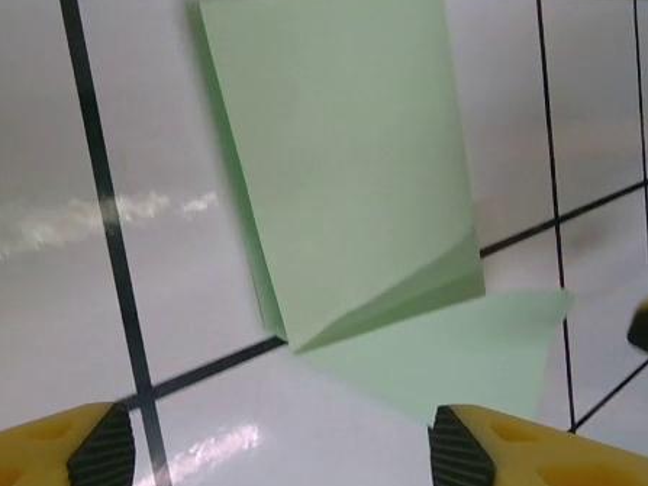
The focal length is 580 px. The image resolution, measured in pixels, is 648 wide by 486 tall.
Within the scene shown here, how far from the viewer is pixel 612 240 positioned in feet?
0.991

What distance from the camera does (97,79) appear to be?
0.122 m

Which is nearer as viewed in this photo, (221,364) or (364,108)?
(221,364)

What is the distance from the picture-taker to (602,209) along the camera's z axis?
0.293m

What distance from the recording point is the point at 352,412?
0.182m

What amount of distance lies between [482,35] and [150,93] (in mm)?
140

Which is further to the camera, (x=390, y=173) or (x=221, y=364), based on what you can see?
(x=390, y=173)

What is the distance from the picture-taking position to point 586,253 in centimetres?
28.3

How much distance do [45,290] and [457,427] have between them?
86 millimetres

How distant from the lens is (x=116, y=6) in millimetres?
124

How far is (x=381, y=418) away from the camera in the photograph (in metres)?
0.191

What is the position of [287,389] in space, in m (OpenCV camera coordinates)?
(-0.011, 0.041, 0.164)

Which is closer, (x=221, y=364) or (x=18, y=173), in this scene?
(x=18, y=173)

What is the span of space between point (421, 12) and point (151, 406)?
0.493ft

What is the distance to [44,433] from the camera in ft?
0.253

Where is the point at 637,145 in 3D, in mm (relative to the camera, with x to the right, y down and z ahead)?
(166, -52, 317)

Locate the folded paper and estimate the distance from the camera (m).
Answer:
[351,176], 0.176 m

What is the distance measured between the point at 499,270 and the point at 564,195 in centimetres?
6.0
